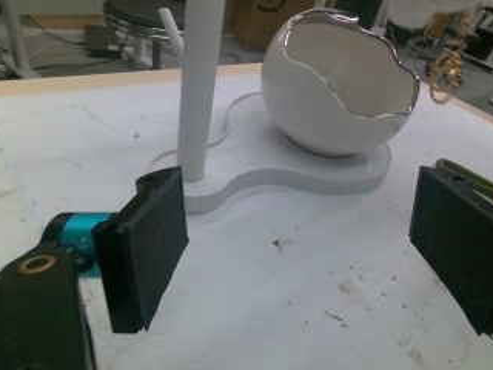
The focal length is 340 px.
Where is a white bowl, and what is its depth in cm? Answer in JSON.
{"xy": [368, 97], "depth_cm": 33.0}
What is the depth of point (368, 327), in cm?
19.0
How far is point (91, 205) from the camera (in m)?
0.215
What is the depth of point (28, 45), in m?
1.834
